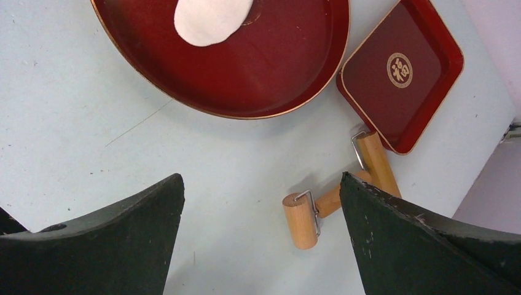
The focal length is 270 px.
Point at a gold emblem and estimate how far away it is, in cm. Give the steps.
Pixel: (399, 62)
Opposite edges: (399, 53), (399, 87)
Apparent span = 87 − 53 = 34 px
Actual span ≈ 5.4 cm
Distance from the camera = focal length × actual span ÷ apparent span = 270 × 5.4 ÷ 34 = 42.9 cm
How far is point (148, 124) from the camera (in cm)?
27.2
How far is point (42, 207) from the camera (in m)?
0.24
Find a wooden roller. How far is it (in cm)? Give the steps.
Pixel: (299, 213)
Opposite edges: (294, 193), (309, 248)
Apparent span = √((309 − 294)² + (248 − 193)²) = 57 px
Actual span ≈ 6.5 cm
Distance from the camera = focal length × actual span ÷ apparent span = 270 × 6.5 ÷ 57 = 30.8 cm
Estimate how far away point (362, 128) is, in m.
0.38
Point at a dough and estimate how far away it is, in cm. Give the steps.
Pixel: (209, 19)
Opposite edges: (174, 23), (241, 23)
Apparent span = 241 − 174 = 67 px
Actual span ≈ 7.5 cm
Distance from the camera = focal length × actual span ÷ apparent span = 270 × 7.5 ÷ 67 = 30.2 cm
